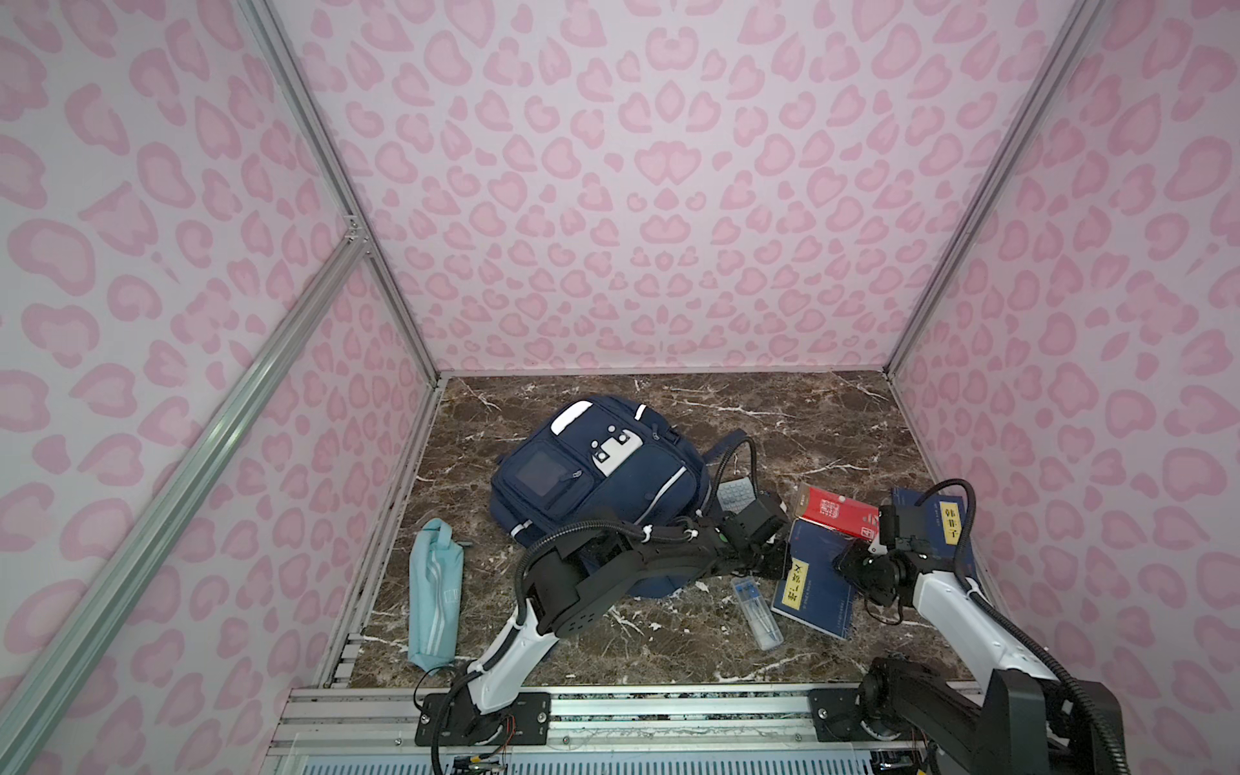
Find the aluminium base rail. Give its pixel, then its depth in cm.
(372, 732), 73.8 cm
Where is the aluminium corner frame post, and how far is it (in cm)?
(363, 231), 93.2 cm
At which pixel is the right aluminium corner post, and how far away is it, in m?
(983, 202), 0.905 m
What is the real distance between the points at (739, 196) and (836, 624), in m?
0.804
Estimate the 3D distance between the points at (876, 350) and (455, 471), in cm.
106.1
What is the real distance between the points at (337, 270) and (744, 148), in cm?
75.8
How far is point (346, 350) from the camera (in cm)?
94.2
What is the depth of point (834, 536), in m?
0.939
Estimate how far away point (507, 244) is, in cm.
100.4
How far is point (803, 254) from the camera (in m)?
1.024
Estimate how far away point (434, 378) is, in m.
1.258
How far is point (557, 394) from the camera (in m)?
1.187
